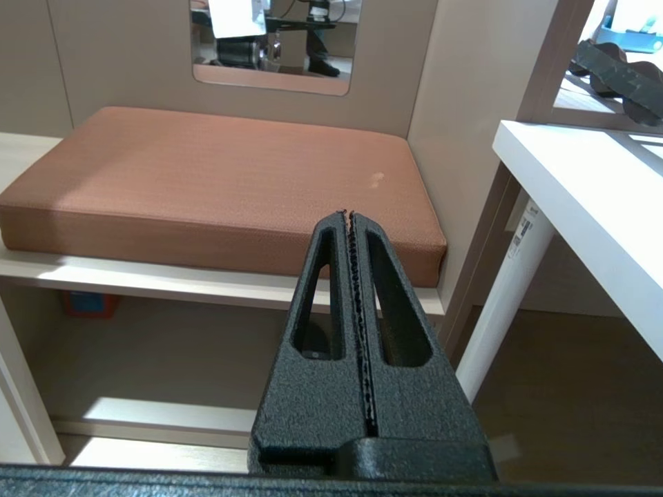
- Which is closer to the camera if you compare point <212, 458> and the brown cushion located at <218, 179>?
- The brown cushion located at <218, 179>.
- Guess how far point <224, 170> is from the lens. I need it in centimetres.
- 76.9 centimeters.
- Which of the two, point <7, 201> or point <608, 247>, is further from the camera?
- Point <7, 201>.
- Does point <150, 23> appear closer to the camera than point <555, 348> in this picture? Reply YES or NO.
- YES.
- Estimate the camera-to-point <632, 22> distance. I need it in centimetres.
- 92.2 centimeters.
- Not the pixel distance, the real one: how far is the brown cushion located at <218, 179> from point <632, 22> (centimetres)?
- 87.6 centimeters.
